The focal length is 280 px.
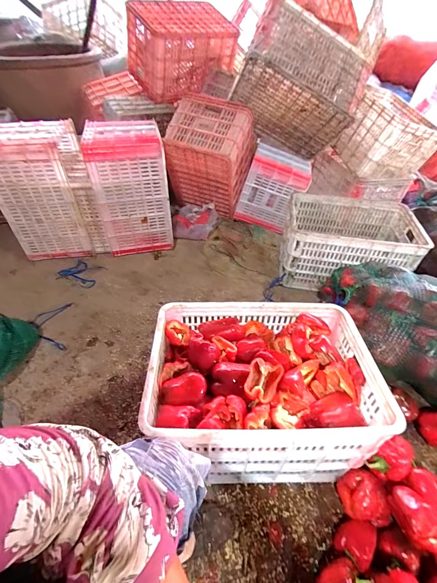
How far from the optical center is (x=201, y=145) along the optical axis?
1.186 meters

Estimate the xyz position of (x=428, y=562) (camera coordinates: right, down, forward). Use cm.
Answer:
(42.1, 54.3, 56.5)

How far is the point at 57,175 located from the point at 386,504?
139.0 centimetres

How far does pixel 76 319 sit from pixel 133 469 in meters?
0.890

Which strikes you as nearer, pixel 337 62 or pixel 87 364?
pixel 87 364

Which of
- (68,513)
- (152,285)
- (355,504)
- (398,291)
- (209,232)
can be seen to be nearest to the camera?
(68,513)

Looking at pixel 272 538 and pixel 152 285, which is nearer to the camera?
pixel 272 538

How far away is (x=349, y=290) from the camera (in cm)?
92.4

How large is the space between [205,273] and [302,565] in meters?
0.992

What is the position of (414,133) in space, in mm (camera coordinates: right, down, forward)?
(855, -687, 1228)

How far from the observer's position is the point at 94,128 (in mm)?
1109

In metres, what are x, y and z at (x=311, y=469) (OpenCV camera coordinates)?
(0.217, 0.416, 0.659)

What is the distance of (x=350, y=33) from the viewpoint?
4.319 ft

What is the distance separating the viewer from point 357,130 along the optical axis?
4.521 feet

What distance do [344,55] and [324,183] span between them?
2.135 ft

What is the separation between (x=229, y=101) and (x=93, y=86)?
36.00 inches

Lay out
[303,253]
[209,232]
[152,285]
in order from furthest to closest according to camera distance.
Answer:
[209,232], [152,285], [303,253]

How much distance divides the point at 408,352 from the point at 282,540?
57.2cm

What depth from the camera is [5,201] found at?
112.6 centimetres

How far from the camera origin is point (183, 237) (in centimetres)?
141.0

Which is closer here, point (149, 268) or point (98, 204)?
point (98, 204)

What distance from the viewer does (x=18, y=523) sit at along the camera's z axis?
0.195 meters

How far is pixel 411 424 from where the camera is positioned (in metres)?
0.815
